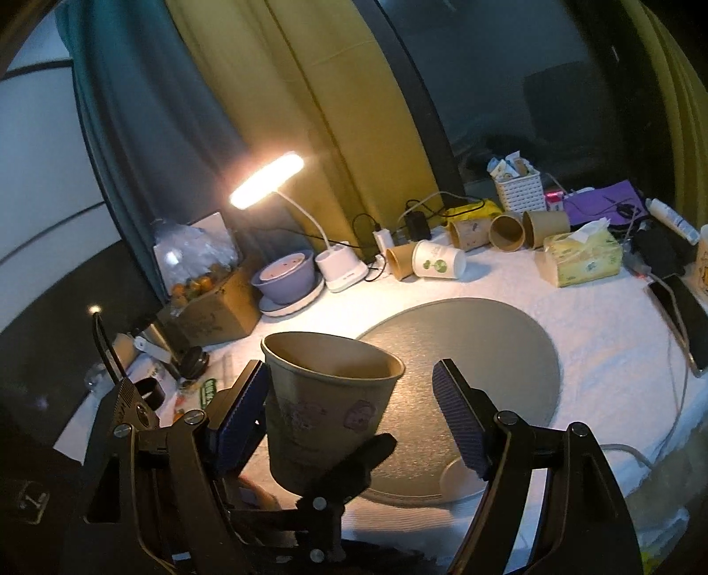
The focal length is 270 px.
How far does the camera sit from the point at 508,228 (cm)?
Approximately 46.0 centimeters
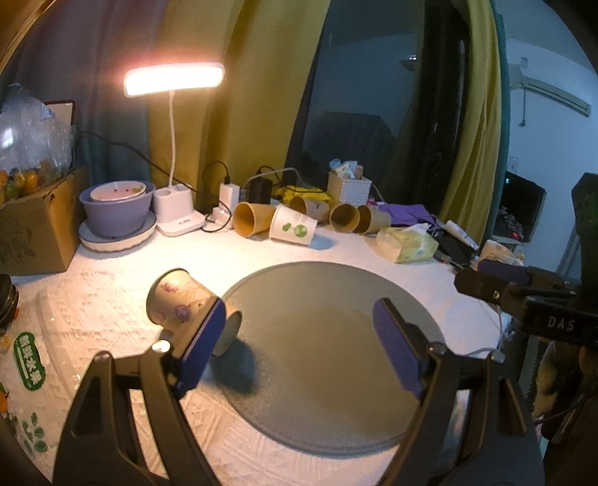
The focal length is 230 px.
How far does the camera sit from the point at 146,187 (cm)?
Approximately 37.6 centimeters
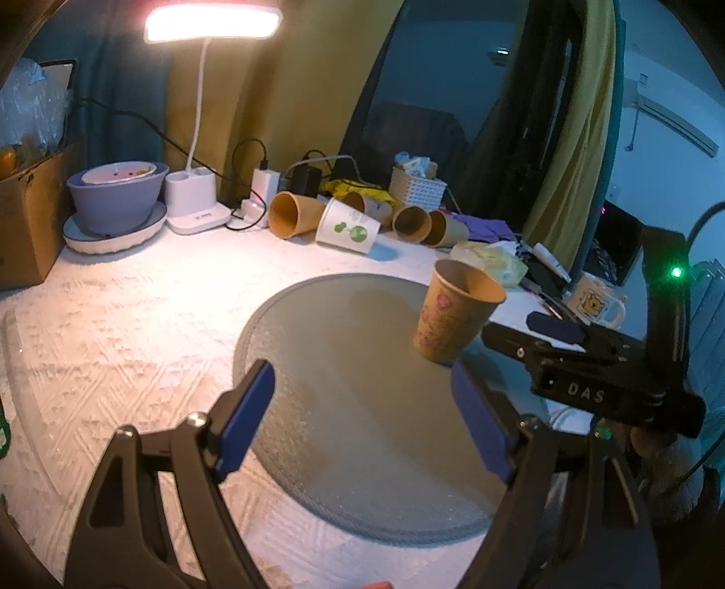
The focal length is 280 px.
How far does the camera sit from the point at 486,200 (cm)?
Approximately 110.9 centimeters
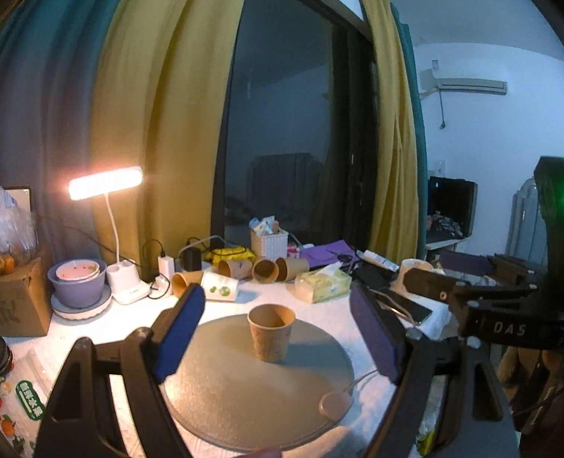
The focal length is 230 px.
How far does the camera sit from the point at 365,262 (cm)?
Approximately 69.6 centimeters
